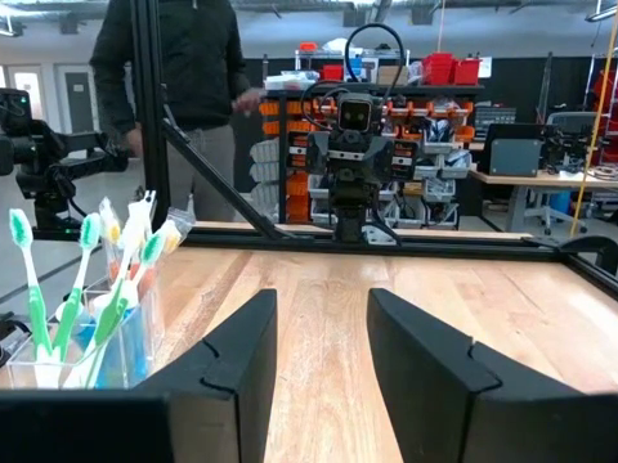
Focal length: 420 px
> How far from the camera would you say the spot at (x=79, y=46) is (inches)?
185.7 inches
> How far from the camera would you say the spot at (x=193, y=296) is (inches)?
22.6 inches
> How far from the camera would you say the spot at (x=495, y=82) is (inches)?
184.0 inches
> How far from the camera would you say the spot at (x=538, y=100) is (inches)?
184.8 inches
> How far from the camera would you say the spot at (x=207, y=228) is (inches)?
33.1 inches
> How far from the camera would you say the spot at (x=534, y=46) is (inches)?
183.2 inches
